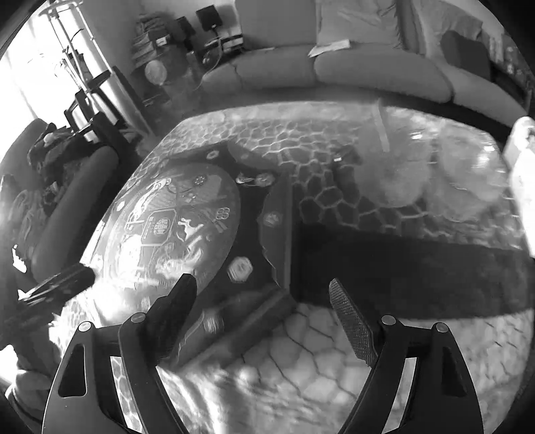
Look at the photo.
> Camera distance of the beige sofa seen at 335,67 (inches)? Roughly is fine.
26
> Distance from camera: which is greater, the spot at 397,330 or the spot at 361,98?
spot at 361,98
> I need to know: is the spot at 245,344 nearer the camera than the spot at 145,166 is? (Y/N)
Y
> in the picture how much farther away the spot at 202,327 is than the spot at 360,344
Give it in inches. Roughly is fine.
2
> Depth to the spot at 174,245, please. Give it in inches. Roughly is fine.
7
